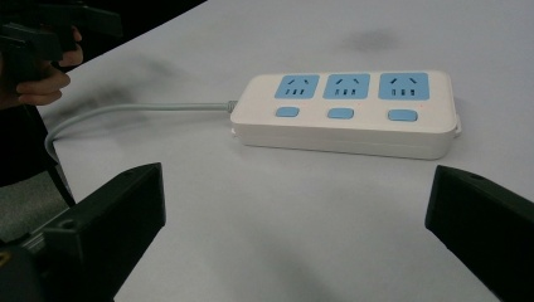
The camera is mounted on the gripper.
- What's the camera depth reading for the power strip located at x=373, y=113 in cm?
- 19.6cm
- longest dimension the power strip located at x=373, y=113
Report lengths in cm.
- 16.4cm
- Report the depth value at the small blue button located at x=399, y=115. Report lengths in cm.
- 18.9cm
